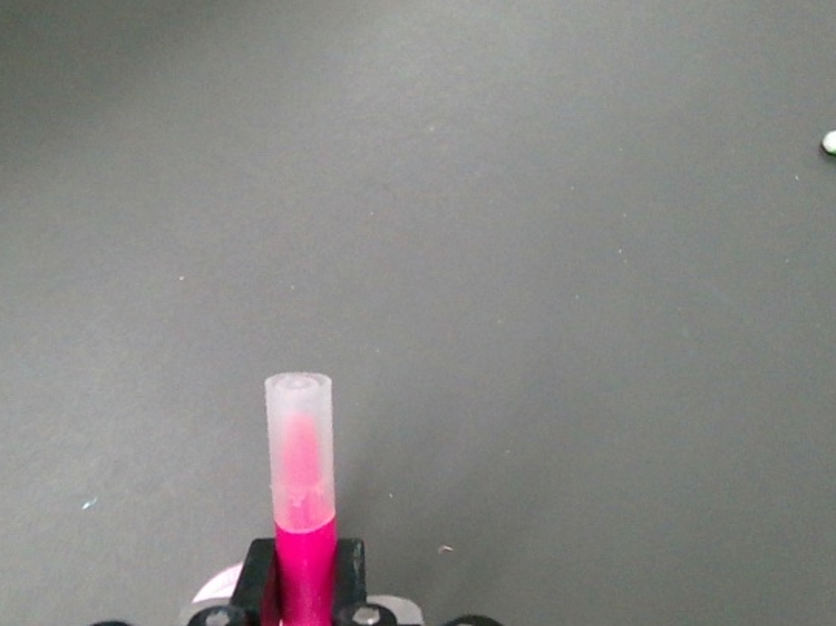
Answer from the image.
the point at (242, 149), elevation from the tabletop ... 0mm.
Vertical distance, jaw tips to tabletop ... 176mm.
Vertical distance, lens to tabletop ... 349mm.
